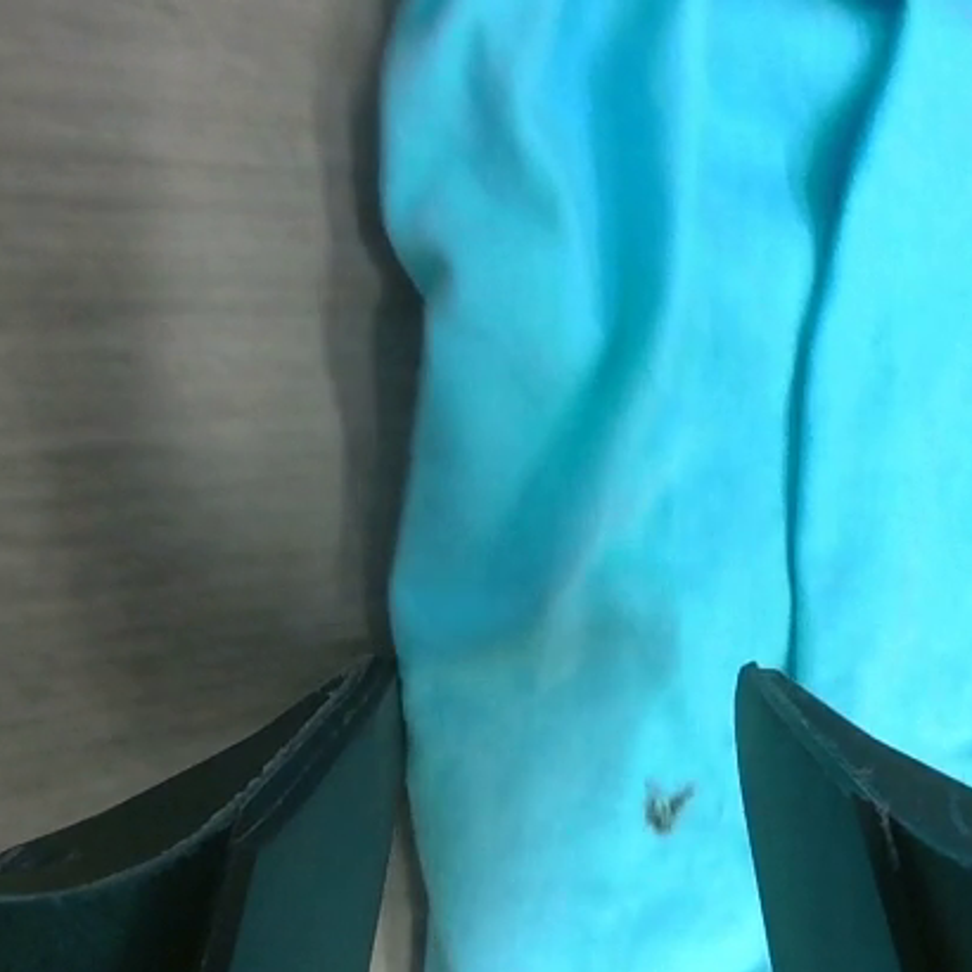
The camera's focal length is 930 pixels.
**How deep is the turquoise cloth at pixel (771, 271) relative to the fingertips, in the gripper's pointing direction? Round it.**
7 centimetres.

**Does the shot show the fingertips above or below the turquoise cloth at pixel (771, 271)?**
Below.

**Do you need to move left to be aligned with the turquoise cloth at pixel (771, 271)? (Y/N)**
N.

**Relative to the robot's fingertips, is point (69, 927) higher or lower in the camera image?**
Lower.

